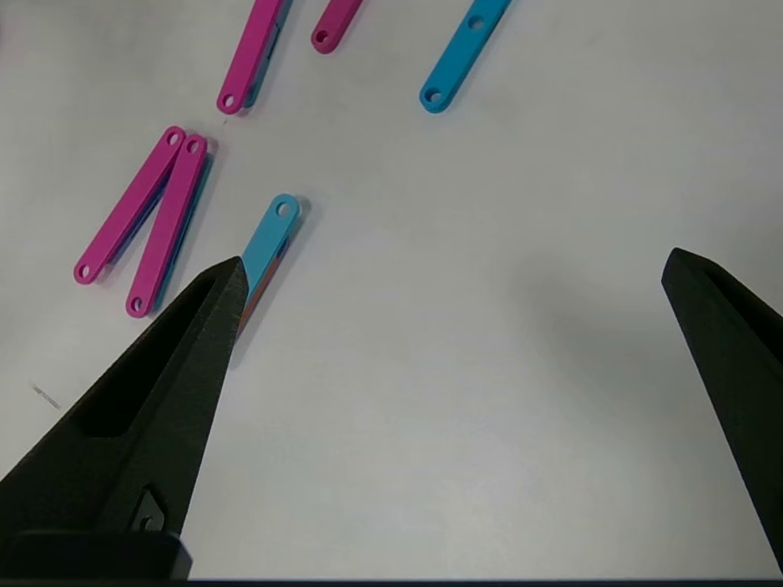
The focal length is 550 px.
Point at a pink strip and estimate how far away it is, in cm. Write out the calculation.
Location: (126, 214)
Endpoints: (79, 283), (182, 130)
Apparent span = √((182 − 79)² + (283 − 130)²) = 184 px
Actual span ≈ 12.9 cm
Depth = focal length × actual span / apparent span = 550 × 12.9 / 184 = 38.6 cm
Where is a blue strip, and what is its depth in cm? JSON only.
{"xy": [474, 30], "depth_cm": 32.1}
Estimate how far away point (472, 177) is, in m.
0.31
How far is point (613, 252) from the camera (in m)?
0.28
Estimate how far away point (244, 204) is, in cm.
35.8
